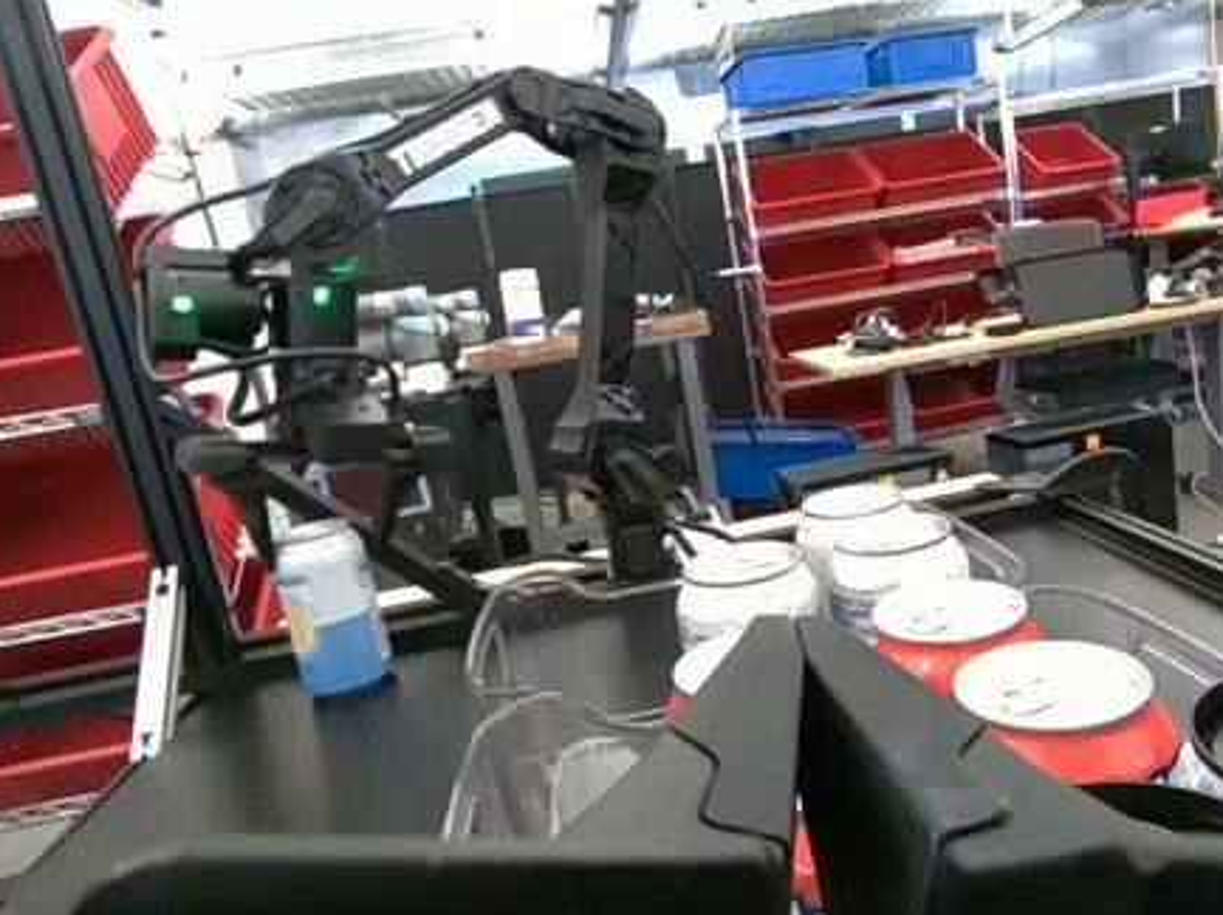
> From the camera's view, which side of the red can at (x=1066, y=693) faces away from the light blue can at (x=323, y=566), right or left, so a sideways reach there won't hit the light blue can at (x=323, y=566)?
right
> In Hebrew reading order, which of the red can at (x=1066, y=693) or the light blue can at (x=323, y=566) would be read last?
the light blue can
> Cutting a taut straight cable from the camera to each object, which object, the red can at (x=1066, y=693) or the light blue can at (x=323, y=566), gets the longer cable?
the light blue can
